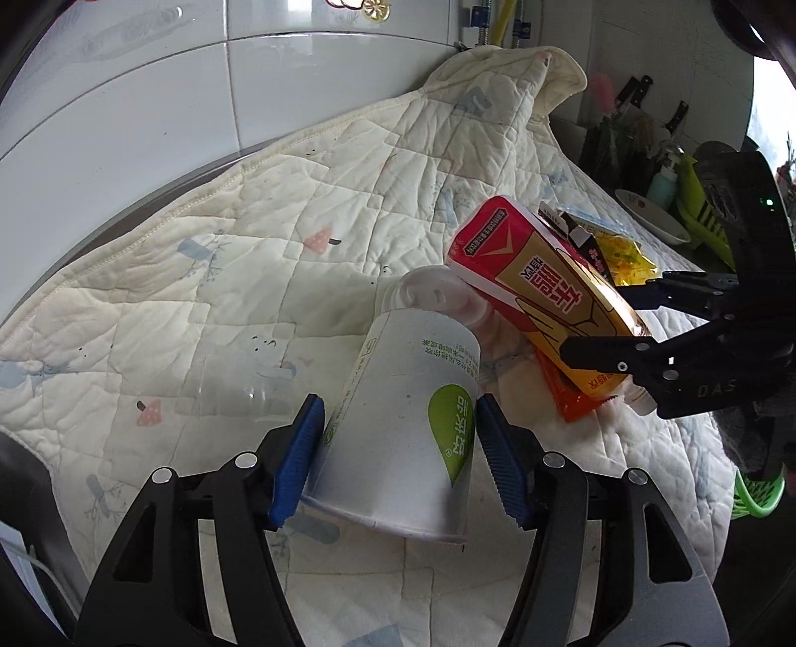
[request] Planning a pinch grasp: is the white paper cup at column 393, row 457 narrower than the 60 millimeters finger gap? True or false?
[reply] true
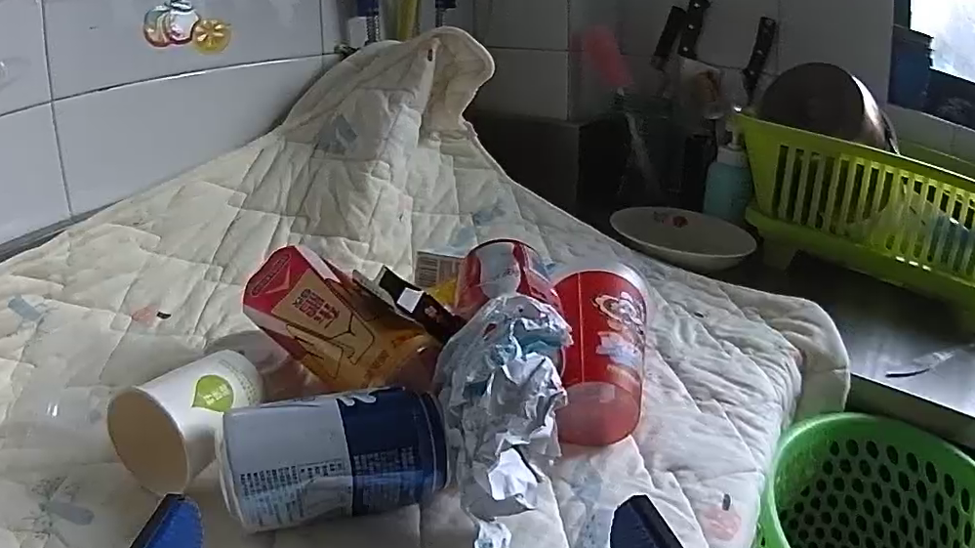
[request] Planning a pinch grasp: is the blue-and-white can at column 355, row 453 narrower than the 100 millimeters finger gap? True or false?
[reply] true
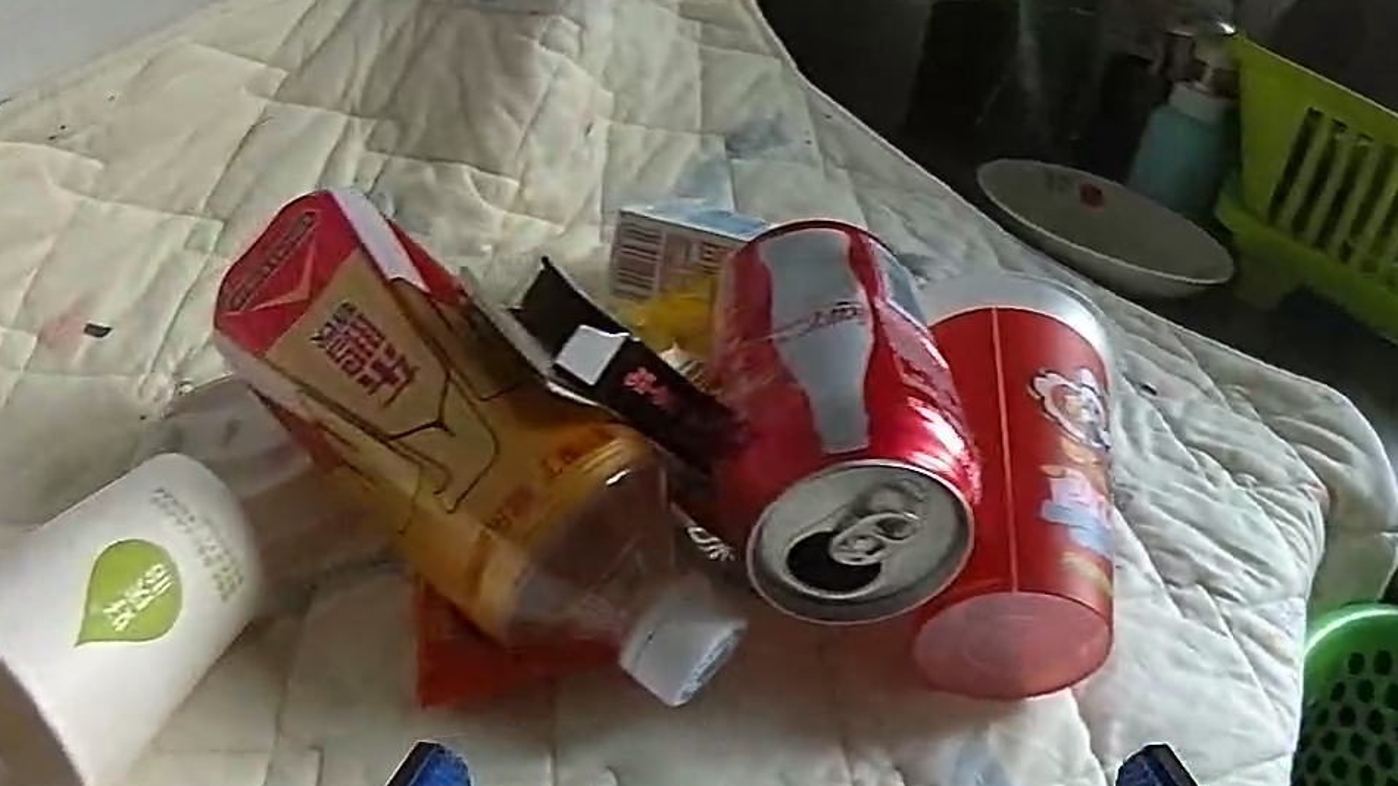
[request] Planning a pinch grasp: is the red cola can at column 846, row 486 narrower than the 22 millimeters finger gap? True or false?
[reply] false
